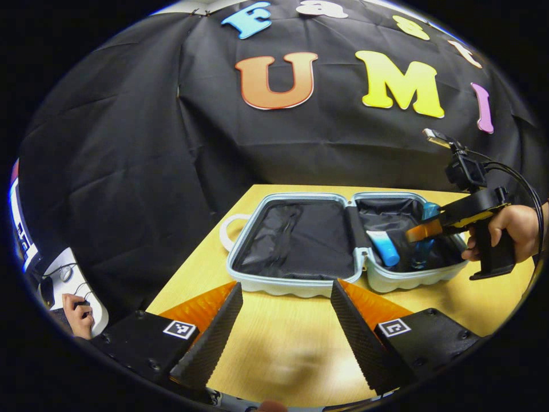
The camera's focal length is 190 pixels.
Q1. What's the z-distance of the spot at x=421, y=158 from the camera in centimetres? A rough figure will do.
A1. Around 49 centimeters

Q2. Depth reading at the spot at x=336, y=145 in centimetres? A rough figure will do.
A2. Around 57 centimeters

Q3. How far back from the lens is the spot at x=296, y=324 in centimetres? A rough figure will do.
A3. Around 20 centimeters

